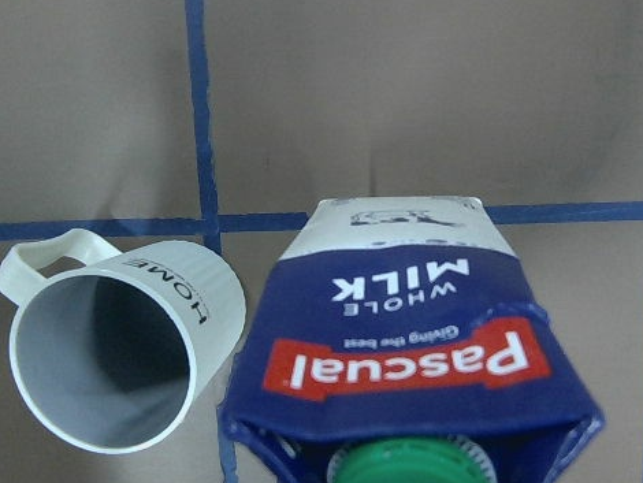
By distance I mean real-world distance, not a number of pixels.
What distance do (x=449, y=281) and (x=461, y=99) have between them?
17.9 centimetres

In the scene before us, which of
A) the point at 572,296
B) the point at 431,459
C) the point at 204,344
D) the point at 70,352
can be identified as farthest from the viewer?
the point at 572,296

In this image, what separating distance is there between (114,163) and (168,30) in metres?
0.077

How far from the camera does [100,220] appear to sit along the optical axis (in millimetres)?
361

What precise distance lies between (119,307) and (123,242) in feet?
0.121

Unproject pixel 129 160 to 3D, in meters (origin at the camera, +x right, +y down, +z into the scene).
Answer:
(-0.105, -0.044, 0.353)

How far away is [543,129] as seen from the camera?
1.052 ft

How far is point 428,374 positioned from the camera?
134mm

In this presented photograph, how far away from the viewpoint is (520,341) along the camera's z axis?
14.2 cm

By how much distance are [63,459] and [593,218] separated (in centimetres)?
33.7

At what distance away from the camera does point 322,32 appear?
0.328 metres

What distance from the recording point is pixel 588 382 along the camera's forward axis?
0.339m

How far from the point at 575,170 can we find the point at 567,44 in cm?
6.3

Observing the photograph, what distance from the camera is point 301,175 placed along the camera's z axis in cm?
34.1

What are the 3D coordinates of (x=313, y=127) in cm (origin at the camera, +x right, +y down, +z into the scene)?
(-0.4, -6.0, 33.6)

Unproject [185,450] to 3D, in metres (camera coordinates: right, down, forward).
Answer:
(-0.081, 0.124, 0.378)

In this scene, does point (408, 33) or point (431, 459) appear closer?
point (431, 459)

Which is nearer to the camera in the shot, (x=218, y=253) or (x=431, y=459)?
(x=431, y=459)

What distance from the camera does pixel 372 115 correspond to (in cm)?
33.1

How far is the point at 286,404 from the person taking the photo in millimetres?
126

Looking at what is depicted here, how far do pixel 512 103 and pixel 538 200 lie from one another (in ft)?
0.170

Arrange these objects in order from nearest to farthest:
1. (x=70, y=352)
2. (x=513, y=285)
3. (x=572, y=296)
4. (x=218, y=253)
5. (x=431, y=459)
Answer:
(x=431, y=459)
(x=513, y=285)
(x=70, y=352)
(x=572, y=296)
(x=218, y=253)

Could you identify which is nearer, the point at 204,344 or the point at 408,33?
the point at 204,344
